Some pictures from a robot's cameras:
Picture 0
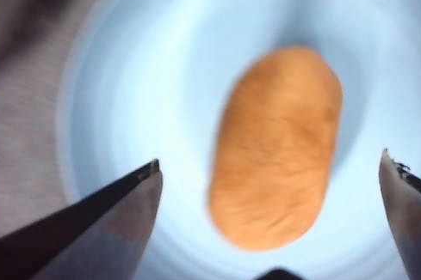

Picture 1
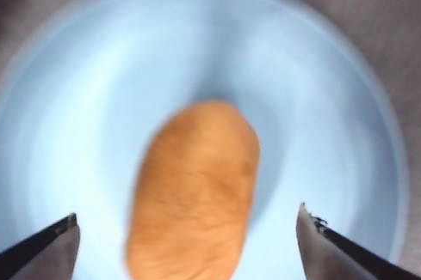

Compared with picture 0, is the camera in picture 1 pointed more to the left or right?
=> right
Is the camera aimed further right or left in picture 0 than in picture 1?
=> left
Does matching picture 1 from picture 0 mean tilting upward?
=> yes
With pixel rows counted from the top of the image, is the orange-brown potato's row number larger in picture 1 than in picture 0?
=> yes
